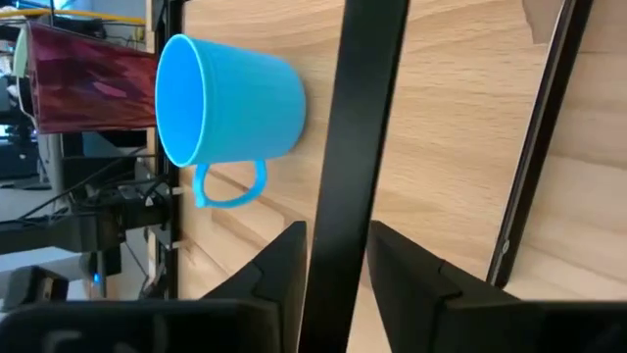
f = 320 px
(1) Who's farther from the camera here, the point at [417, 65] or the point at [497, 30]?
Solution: the point at [417, 65]
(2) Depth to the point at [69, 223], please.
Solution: 48.3 cm
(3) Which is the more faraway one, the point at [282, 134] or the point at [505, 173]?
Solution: the point at [282, 134]
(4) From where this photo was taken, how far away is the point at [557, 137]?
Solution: 17.9 cm
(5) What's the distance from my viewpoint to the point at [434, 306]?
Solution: 6.3 cm
